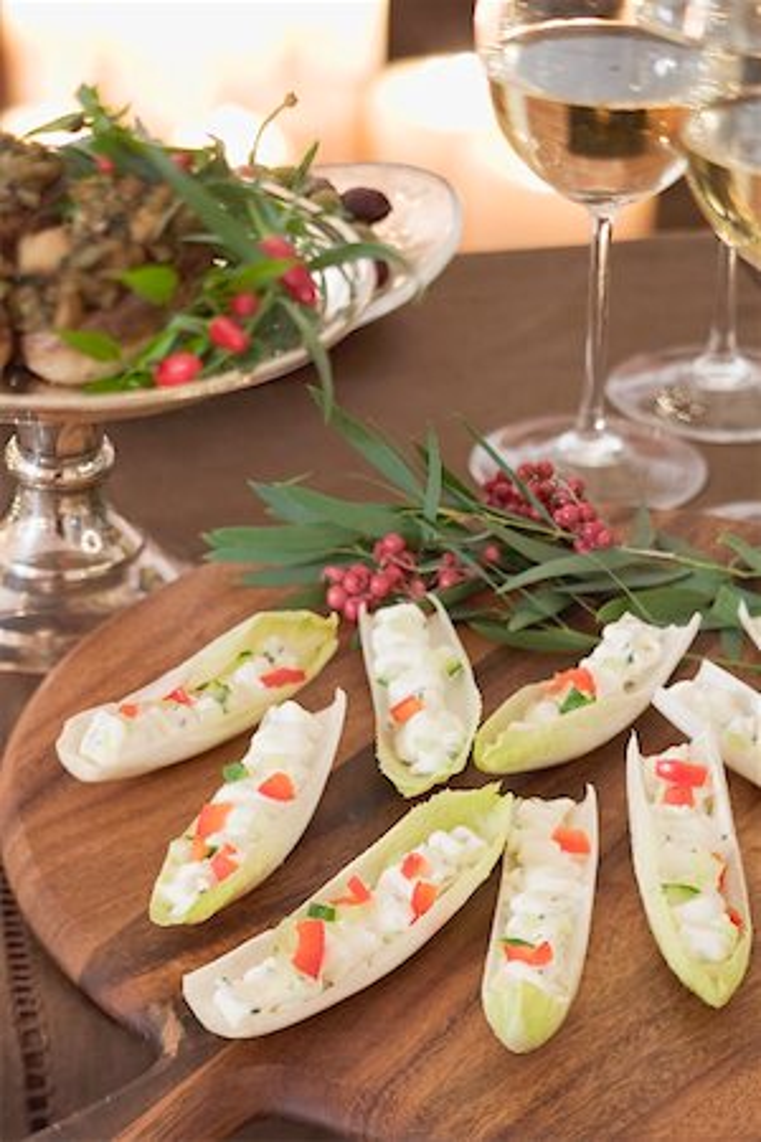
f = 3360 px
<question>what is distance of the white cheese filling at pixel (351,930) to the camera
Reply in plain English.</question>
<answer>Roughly 88.7 centimeters from the viewpoint.</answer>
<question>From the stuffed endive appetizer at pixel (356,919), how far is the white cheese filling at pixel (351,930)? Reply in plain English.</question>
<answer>Roughly 0.5 centimeters.</answer>
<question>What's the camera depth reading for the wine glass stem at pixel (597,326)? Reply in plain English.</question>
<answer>The depth is 117.0 centimeters.</answer>
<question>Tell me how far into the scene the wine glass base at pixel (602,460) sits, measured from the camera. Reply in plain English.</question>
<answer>Roughly 119.0 centimeters from the viewpoint.</answer>
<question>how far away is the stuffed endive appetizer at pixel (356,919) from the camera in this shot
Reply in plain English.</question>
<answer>Somewhere near 89.1 centimeters.</answer>
